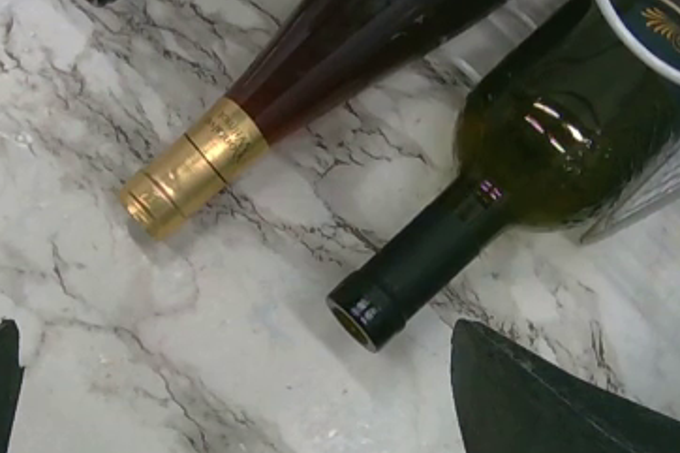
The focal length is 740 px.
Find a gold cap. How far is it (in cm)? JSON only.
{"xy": [224, 141], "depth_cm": 30.2}
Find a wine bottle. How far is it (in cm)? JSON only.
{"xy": [570, 119], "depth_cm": 28.0}
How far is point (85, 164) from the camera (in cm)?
33.6
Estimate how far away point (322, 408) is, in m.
0.316
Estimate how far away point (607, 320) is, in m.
0.333
